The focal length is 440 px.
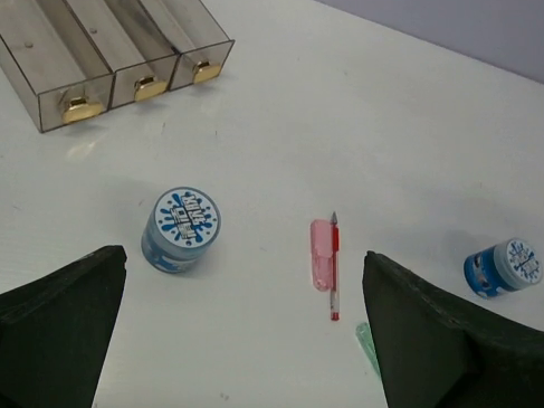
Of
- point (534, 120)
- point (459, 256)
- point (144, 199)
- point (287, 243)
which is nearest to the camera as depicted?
point (144, 199)

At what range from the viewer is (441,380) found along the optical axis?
0.278 ft

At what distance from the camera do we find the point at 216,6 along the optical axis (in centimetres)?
63.6

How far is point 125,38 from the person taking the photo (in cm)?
54.1

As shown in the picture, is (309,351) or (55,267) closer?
(55,267)

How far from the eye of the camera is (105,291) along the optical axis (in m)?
0.130

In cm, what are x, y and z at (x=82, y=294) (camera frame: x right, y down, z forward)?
(-5.0, 2.4, 11.4)

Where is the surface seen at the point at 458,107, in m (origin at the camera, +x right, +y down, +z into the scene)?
(0.323, -0.166, 0.769)

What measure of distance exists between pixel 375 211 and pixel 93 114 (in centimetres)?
36.7

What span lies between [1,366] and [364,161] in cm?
57.8

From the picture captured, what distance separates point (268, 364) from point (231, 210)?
0.172m

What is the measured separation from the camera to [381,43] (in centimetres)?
76.0

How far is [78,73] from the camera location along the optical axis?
19.46 inches

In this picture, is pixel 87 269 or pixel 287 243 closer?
pixel 87 269

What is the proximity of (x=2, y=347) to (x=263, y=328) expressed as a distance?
39.3cm

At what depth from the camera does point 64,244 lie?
0.411m

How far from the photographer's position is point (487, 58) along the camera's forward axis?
2.844ft

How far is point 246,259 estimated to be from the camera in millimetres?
482

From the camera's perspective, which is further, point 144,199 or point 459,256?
point 459,256

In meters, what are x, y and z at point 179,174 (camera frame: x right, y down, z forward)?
(-0.105, -0.033, 0.493)

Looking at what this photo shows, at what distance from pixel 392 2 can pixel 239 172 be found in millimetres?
445

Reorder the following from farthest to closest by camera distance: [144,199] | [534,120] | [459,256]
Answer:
1. [534,120]
2. [459,256]
3. [144,199]

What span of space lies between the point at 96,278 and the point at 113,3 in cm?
52.4
